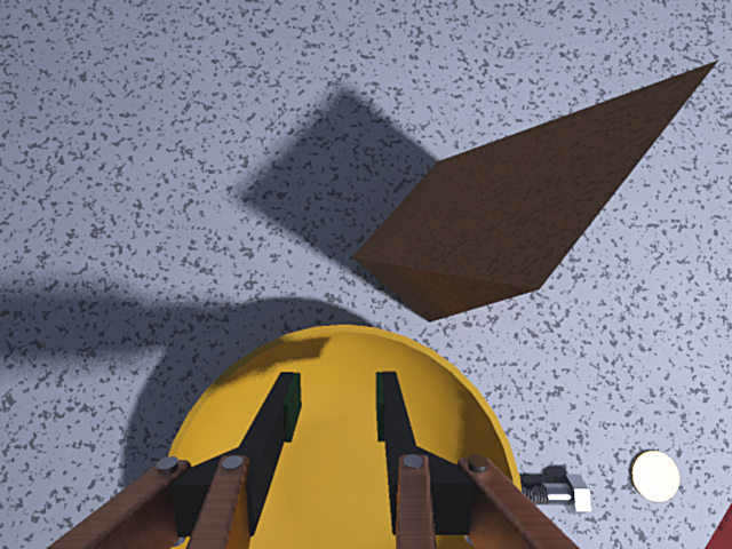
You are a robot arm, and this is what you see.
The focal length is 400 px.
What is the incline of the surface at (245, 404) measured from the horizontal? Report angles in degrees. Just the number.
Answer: 48
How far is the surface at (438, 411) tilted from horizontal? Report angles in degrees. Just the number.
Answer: 42
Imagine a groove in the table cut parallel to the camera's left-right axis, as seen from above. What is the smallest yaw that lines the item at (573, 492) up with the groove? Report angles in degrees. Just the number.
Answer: 1
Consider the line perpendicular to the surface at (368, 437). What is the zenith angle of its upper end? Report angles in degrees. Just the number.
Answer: 0
